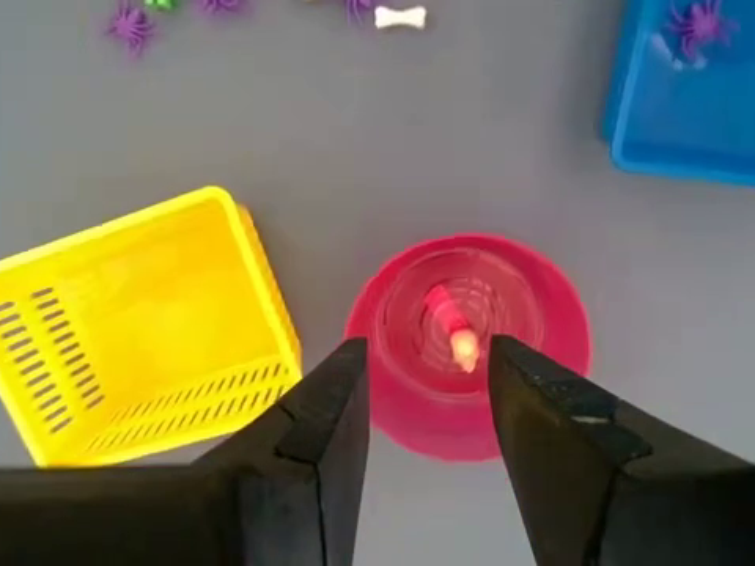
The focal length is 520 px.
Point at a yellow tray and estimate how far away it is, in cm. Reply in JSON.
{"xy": [126, 321], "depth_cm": 30.0}
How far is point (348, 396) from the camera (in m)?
0.08
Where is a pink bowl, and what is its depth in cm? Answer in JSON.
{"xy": [471, 341], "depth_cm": 27.6}
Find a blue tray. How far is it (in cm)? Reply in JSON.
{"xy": [749, 87], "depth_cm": 24.7}
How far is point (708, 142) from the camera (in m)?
0.25
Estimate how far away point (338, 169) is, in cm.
27.3
